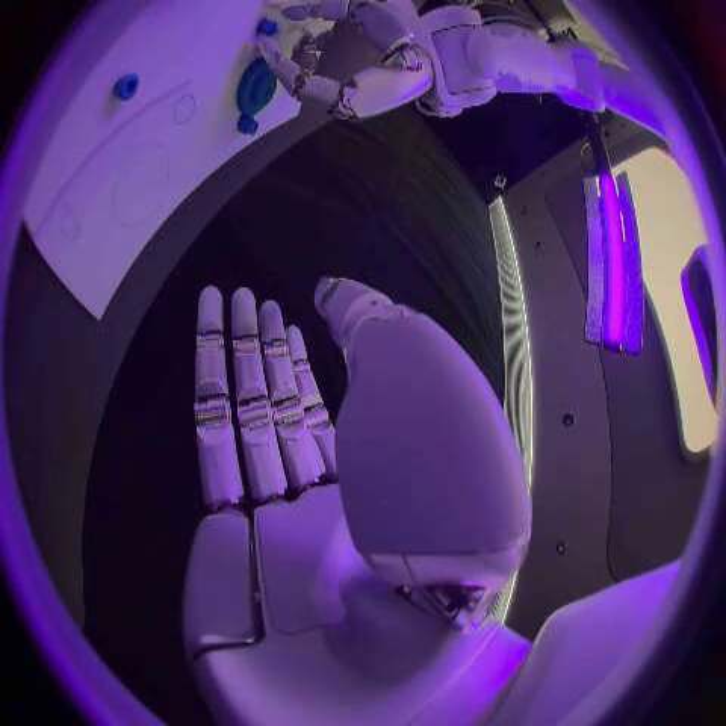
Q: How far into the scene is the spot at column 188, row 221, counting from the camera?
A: 180 millimetres
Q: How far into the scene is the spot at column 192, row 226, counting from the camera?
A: 195 millimetres
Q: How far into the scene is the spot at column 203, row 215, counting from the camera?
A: 206 millimetres
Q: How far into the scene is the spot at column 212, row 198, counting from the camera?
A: 203 millimetres
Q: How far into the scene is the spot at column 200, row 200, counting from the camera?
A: 180 millimetres
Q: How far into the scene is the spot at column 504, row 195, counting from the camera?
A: 2230 millimetres
